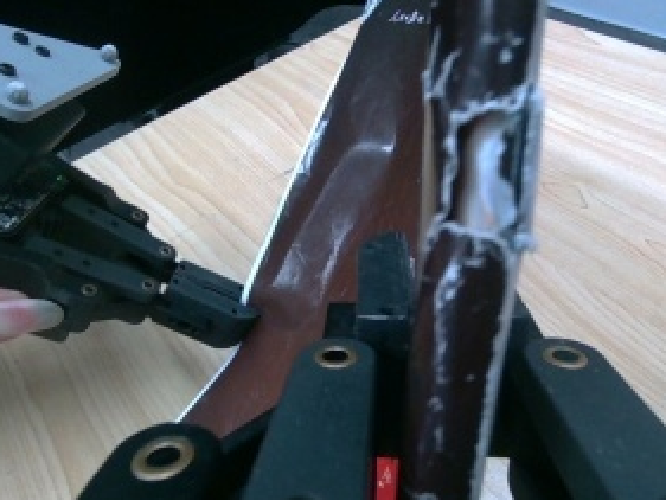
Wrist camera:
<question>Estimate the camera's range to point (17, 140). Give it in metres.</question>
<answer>0.179</answer>
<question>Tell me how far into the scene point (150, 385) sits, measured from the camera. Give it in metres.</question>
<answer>0.266</answer>
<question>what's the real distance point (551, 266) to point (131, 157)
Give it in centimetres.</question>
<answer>32.0</answer>
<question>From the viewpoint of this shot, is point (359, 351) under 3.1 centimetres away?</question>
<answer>no</answer>
